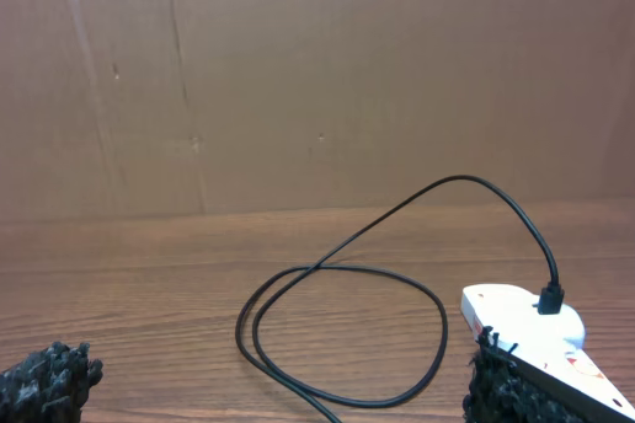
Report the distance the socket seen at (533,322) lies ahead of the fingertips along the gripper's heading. 16.0 centimeters from the fingertips.
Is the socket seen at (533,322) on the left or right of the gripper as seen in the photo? The socket seen at (533,322)? right.
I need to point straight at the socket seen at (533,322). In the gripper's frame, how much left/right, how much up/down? The gripper should go 18.1 centimeters right and 11.7 centimeters down.
